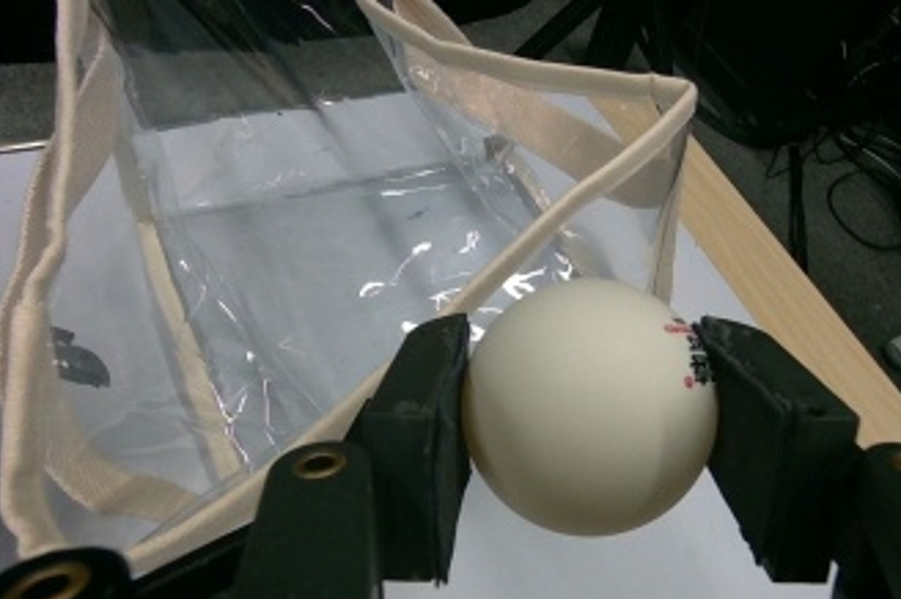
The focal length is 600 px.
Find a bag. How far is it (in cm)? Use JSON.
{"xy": [289, 201], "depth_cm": 38.0}
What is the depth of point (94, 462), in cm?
17.2
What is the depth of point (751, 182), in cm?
153.0
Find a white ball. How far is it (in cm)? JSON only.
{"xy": [589, 405], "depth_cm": 8.1}
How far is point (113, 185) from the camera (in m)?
0.353
